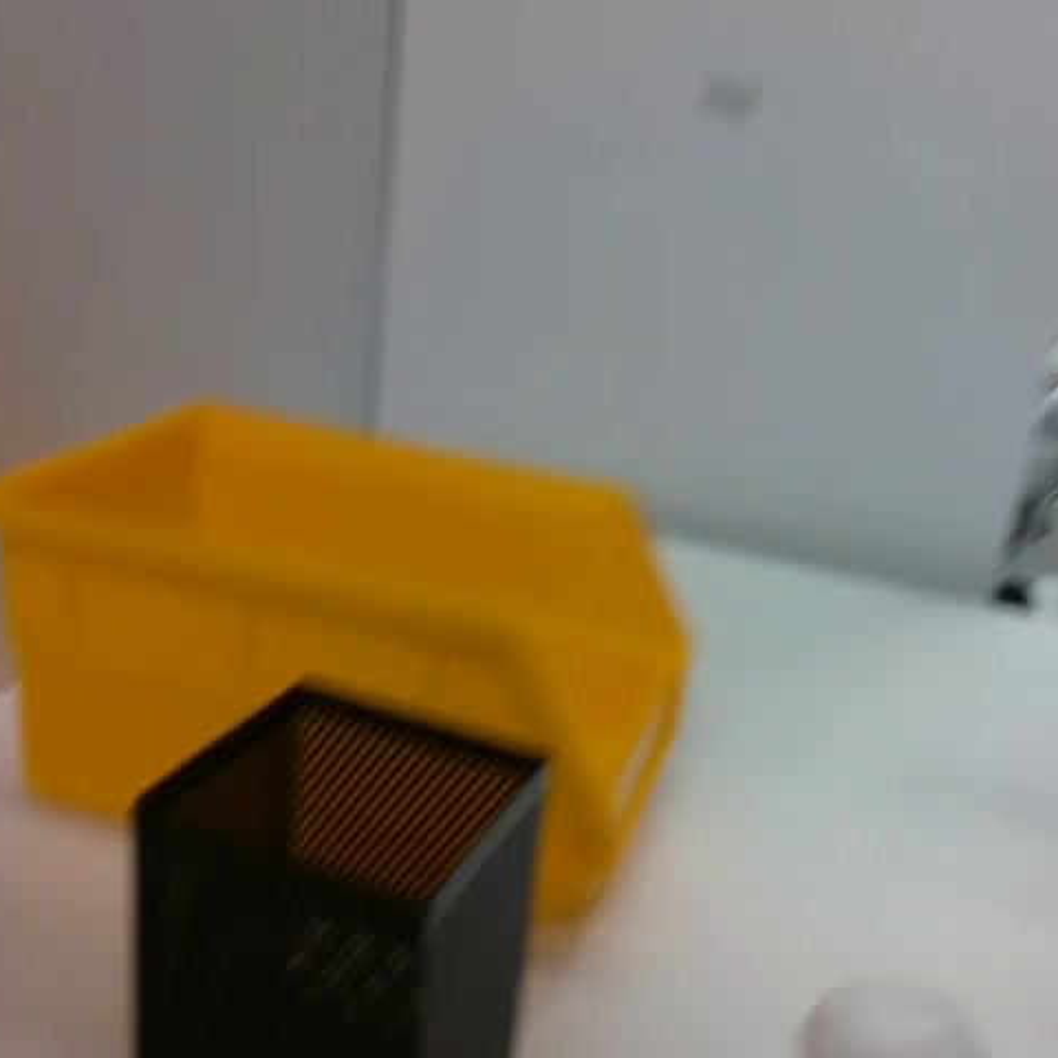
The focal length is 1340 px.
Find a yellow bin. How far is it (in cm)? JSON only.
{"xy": [212, 556], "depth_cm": 40.8}
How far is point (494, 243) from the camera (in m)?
0.812
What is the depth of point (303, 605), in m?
0.407
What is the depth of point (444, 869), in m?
0.350
